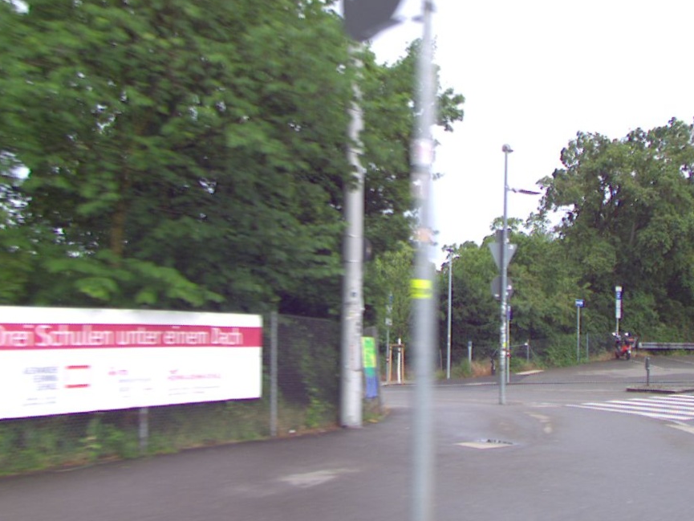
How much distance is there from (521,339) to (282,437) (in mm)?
30844

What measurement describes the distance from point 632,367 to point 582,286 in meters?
7.06

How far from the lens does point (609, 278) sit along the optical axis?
44204mm

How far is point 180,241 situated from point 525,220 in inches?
2434

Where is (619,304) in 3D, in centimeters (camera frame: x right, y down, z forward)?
(1413, 224, 4161)

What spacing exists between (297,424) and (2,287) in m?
4.46

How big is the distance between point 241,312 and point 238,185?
1499mm

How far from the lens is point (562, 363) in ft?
127

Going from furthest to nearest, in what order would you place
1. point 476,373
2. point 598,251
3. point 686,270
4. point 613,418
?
point 686,270 > point 598,251 > point 476,373 > point 613,418

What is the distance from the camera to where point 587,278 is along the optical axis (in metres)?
44.7

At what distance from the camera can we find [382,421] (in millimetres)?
12433

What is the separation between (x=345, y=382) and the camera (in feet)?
37.9

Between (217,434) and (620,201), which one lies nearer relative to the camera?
(217,434)

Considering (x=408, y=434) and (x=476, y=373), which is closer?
(x=408, y=434)

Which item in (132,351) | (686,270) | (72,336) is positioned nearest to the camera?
(72,336)

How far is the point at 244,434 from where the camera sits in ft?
32.3

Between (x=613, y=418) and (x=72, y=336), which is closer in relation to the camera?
(x=72, y=336)

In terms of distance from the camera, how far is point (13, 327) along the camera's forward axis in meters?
7.34

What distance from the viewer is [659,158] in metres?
44.9

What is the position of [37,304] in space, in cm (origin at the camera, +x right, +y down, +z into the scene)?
(-326, 45, 829)

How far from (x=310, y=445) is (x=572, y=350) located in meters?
32.7

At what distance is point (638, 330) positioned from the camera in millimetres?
43778

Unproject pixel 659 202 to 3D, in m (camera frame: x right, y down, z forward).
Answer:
(16.38, -2.86, 42.49)
